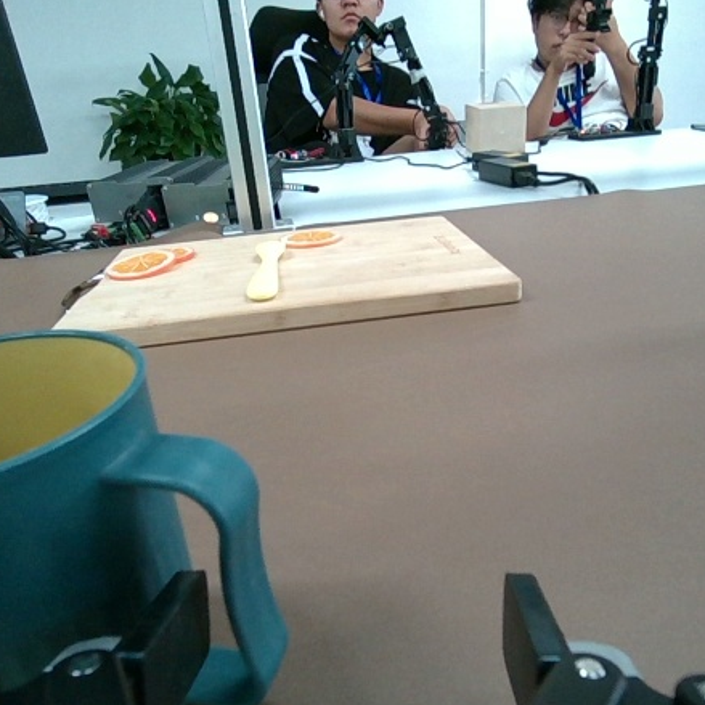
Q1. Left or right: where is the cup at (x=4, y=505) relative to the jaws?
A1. left

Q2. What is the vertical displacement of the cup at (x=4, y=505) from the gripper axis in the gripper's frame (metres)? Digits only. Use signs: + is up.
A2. +0.043

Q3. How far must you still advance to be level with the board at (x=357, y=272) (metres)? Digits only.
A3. 0.343

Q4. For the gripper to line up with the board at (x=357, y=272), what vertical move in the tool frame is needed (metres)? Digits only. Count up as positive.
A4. +0.120

